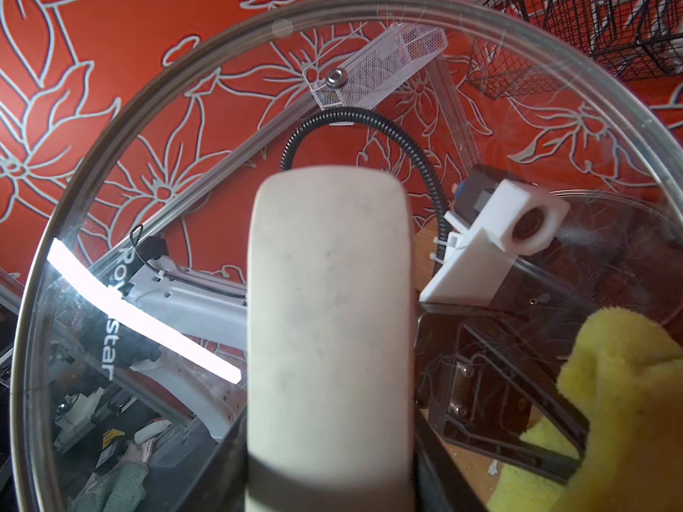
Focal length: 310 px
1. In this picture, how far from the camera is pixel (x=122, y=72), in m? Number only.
0.549
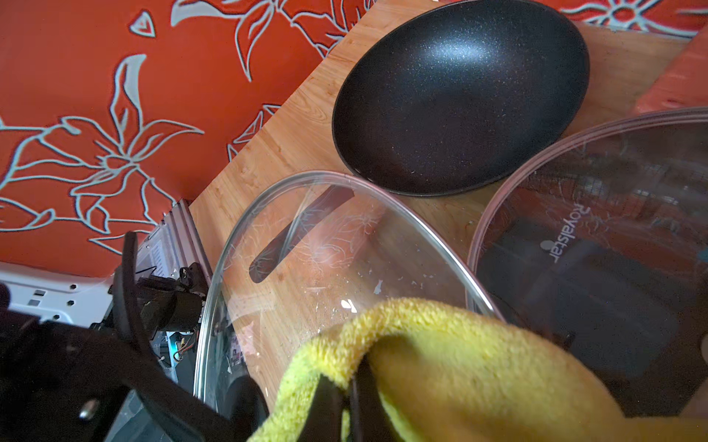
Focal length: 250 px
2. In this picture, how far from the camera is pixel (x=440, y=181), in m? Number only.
0.364
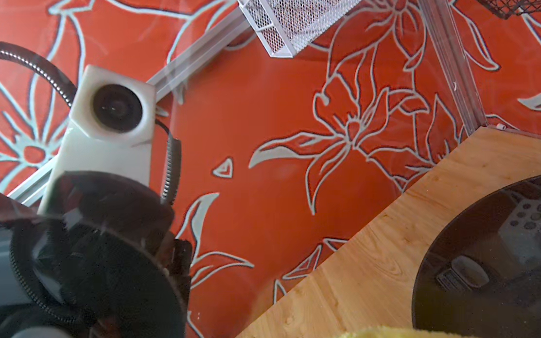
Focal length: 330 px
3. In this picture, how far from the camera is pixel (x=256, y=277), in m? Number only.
0.695
